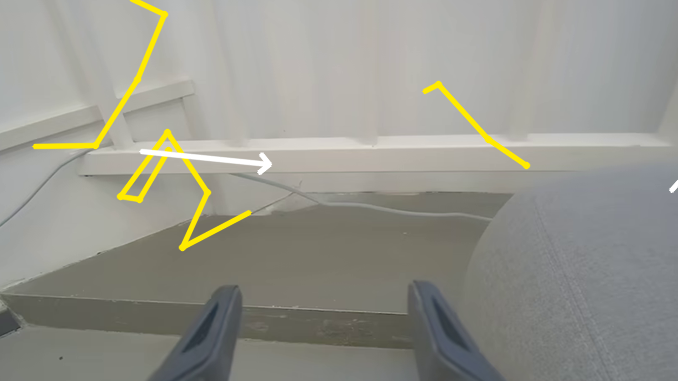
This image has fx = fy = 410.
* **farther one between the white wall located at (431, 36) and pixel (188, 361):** white wall located at (431, 36)
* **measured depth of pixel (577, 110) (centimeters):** 67.7
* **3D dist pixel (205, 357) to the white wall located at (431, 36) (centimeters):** 71.7
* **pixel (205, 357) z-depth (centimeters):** 7.9
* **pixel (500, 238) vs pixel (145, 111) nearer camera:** pixel (500, 238)
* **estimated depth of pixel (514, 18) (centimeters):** 67.0
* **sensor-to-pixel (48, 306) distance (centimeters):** 63.4
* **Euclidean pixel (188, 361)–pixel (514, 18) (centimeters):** 73.0
